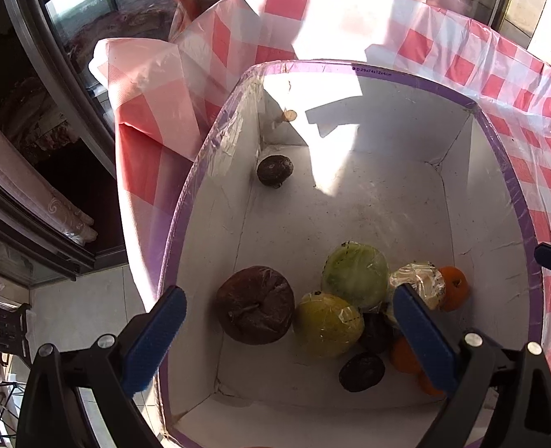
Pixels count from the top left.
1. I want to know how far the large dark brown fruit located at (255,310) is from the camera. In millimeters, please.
181 mm.
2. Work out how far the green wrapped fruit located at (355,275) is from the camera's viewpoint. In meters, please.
0.20 m.
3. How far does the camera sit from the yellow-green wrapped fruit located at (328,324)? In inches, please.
7 in.
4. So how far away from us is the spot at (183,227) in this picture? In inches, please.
6 in.
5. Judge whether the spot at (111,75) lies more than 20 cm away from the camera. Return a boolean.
False
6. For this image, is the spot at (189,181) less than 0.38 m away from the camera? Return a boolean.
True
